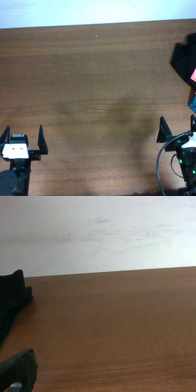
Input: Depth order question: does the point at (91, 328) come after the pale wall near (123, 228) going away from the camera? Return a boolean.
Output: false
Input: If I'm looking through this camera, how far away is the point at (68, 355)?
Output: 329 millimeters
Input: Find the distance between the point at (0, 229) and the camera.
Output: 604 millimeters
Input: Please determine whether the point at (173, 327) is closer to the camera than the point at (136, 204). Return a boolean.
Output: true
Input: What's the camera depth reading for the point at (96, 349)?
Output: 331 millimeters
